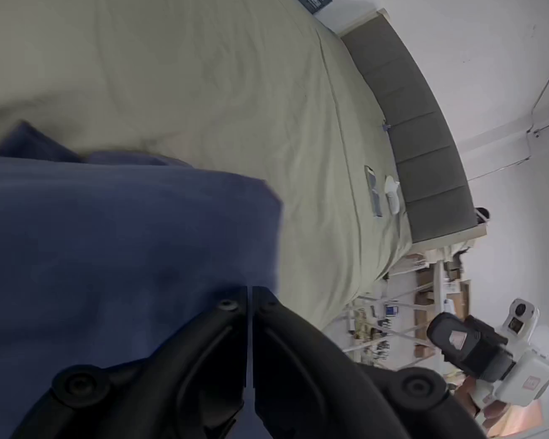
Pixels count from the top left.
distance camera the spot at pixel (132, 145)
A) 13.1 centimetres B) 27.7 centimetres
A)
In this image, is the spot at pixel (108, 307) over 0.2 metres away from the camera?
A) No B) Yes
A)
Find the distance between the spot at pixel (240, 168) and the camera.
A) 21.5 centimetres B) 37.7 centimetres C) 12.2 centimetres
A)
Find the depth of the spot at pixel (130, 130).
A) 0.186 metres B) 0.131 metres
B)
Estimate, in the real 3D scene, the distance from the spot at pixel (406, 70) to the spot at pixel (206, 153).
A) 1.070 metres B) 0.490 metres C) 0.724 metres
A)
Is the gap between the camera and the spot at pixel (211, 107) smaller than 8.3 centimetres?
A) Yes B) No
B)
